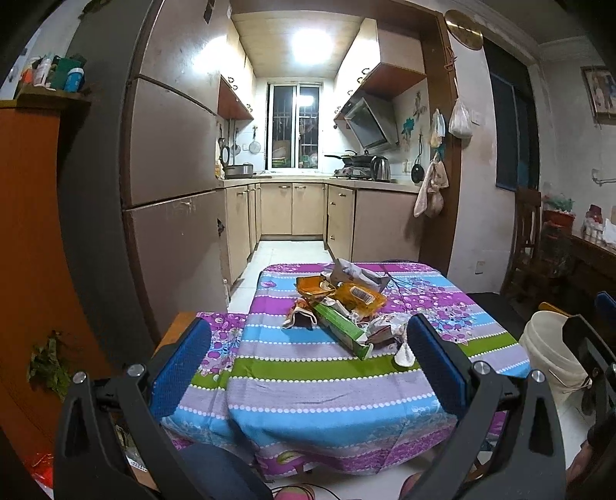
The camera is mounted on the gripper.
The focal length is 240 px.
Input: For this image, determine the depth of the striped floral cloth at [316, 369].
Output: 351 mm.
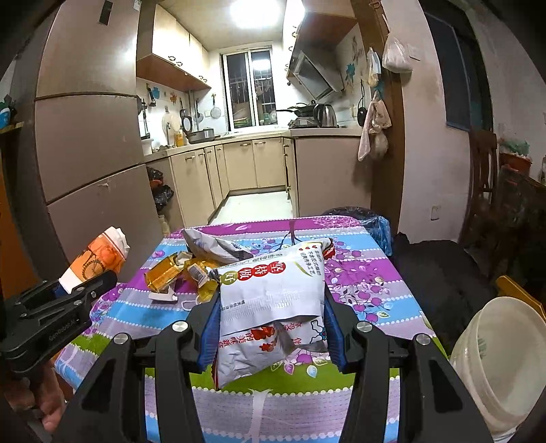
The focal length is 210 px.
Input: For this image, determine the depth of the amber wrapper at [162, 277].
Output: 351 mm.
